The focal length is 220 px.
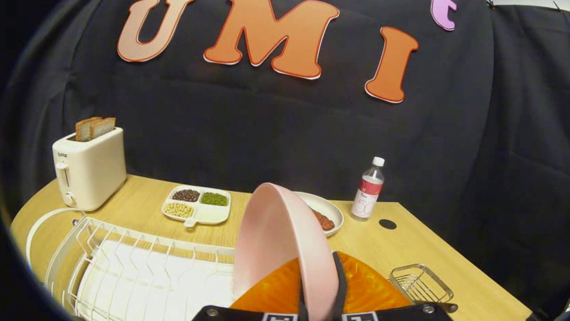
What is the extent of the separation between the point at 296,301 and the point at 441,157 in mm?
836

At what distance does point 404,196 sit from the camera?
740 millimetres

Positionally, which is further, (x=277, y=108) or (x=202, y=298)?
(x=277, y=108)

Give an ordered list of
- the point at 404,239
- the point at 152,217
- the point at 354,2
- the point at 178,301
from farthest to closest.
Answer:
the point at 354,2 → the point at 404,239 → the point at 152,217 → the point at 178,301

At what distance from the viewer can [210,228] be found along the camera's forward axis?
0.414 meters

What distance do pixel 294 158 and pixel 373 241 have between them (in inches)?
13.66

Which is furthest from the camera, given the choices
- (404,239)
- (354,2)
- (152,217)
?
(354,2)

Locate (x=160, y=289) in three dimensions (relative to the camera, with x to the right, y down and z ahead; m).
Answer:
(-0.182, 0.201, 0.223)

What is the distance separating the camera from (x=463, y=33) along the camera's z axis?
1.762 ft

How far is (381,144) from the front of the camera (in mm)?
664

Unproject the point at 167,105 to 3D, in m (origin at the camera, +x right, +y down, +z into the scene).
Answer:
(-0.353, -0.183, 0.584)

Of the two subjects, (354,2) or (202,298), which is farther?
(354,2)

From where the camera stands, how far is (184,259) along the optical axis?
298mm

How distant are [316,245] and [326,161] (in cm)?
56.4

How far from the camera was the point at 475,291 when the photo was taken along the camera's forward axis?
232 mm

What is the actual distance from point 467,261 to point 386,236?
0.224 meters

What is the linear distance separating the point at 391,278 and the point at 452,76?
81.1cm

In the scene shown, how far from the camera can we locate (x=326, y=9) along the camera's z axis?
0.514 metres

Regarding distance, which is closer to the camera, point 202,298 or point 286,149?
point 202,298

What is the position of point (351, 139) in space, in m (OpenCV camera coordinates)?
(0.198, -0.074, 0.650)

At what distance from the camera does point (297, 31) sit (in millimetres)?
536

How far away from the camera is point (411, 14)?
0.524 meters

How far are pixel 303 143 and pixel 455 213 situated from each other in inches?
29.71
